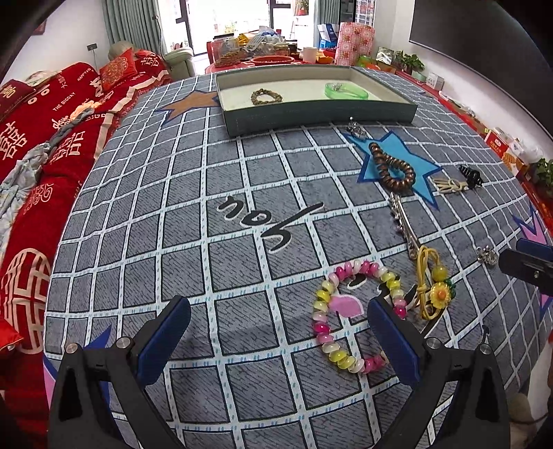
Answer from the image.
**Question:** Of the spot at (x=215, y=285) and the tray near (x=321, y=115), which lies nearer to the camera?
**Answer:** the spot at (x=215, y=285)

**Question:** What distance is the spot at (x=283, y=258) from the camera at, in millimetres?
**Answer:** It's roughly 143mm from the lens.

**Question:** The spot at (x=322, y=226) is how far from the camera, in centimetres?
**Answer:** It's about 15.6cm away.

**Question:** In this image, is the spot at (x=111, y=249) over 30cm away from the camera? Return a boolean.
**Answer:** false

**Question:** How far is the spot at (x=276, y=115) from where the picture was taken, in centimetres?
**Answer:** 21.4cm.

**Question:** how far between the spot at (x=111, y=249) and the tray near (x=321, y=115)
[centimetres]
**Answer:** Looks like 27.0cm.

